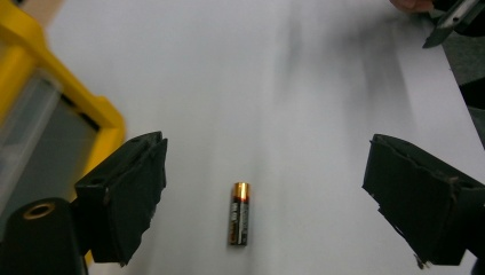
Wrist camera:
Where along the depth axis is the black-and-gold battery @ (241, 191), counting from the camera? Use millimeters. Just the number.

208

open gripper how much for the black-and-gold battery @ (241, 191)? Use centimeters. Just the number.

1.5

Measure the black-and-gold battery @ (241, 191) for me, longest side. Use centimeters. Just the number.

4.8

